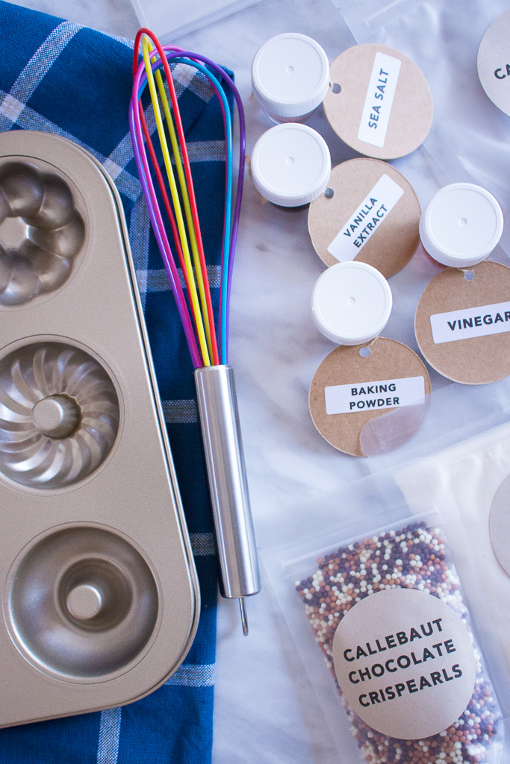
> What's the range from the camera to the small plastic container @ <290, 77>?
The depth of the small plastic container @ <290, 77> is 31.6 cm.
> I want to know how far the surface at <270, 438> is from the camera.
Along the camera's viewing axis, the surface at <270, 438> is 34.1 cm out.
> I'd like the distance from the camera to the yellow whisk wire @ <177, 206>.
From the lens, the yellow whisk wire @ <177, 206> is about 30.2 cm away.
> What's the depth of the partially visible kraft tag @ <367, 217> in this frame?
The partially visible kraft tag @ <367, 217> has a depth from the camera of 33.0 cm.
